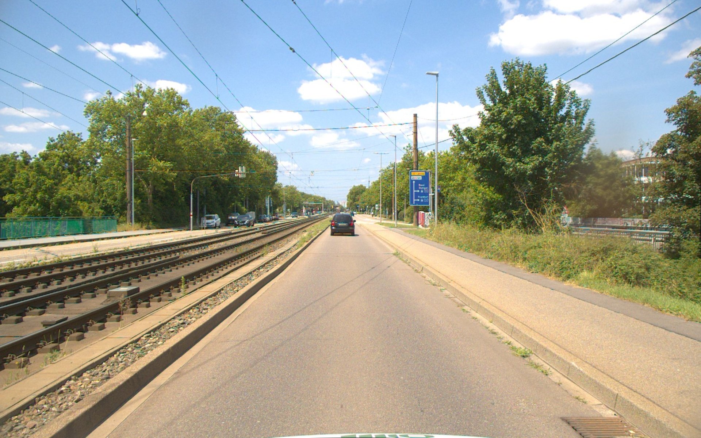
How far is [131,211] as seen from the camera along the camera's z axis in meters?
60.5

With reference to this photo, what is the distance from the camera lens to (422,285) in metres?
13.1

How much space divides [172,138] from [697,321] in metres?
64.5

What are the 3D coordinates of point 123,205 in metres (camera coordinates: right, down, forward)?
(-23.96, -1.01, 60.74)

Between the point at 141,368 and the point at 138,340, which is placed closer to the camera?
the point at 141,368

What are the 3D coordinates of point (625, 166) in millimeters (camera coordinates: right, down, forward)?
(26014, -4469, 56868)

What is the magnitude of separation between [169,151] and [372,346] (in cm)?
6292

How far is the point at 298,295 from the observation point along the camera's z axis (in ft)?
37.6

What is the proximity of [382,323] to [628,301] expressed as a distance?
386 centimetres

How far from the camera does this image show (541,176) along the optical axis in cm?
1900

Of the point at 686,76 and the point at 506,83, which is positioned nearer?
the point at 506,83

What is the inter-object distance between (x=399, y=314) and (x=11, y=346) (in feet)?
17.5

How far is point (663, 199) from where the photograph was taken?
2837 centimetres

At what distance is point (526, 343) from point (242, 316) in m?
4.24

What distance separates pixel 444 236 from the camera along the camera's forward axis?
27924mm

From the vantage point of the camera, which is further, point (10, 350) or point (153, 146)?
point (153, 146)

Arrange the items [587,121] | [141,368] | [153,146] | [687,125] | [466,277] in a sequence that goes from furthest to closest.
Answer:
[153,146] → [687,125] → [587,121] → [466,277] → [141,368]

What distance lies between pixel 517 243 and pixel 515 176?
125 inches

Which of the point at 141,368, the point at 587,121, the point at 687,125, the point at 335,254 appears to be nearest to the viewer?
the point at 141,368

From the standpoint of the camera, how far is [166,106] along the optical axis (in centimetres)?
6305

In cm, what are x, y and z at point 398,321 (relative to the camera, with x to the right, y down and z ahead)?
(62, 149, 868)

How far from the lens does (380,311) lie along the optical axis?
9.62 m

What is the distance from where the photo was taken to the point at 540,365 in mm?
6254
